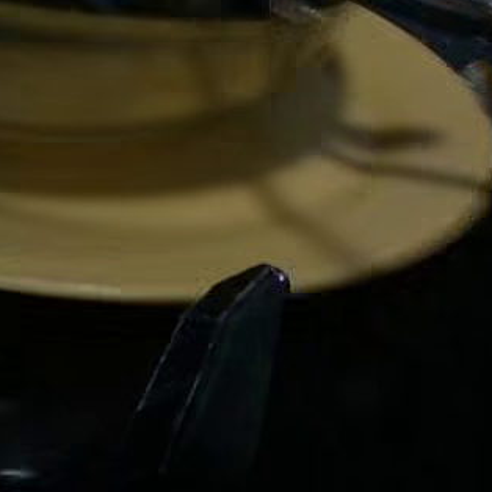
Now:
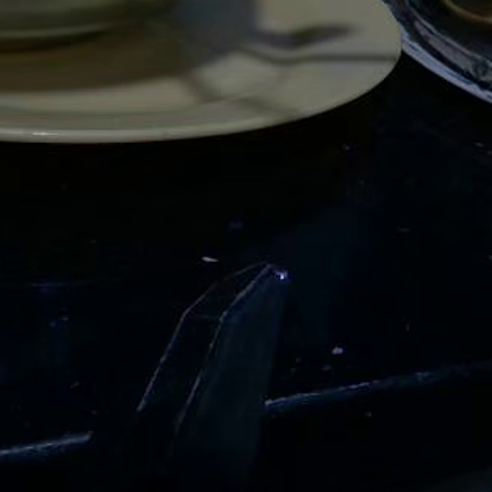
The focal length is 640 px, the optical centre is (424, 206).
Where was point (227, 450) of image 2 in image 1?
on the gripper
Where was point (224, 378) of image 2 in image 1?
on the gripper
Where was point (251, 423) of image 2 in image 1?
on the gripper
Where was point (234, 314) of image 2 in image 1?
on the gripper
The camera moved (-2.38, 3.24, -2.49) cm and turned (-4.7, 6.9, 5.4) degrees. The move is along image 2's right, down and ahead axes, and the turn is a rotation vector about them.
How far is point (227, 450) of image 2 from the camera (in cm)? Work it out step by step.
In image 1: it moves with the camera, so can't triangulate
Depth ≈ 7.8 cm
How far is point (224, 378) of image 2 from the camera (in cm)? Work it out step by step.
In image 1: it moves with the camera, so can't triangulate
Depth ≈ 7.7 cm
